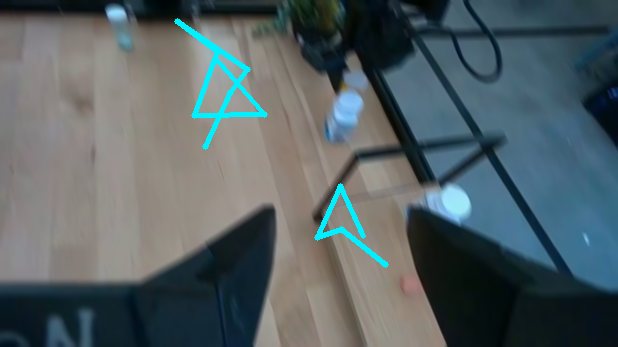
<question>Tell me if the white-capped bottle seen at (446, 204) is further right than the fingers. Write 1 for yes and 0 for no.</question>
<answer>1</answer>
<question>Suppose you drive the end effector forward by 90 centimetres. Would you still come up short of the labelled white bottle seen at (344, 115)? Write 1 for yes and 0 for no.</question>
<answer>0</answer>
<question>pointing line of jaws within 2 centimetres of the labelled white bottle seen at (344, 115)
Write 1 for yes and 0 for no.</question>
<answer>0</answer>
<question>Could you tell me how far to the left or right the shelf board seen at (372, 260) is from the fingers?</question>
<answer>7.1 centimetres to the right.</answer>
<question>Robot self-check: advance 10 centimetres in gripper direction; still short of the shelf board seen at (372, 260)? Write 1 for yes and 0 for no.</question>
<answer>1</answer>
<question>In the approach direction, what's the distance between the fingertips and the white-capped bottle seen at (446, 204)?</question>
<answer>Roughly 23.3 centimetres.</answer>
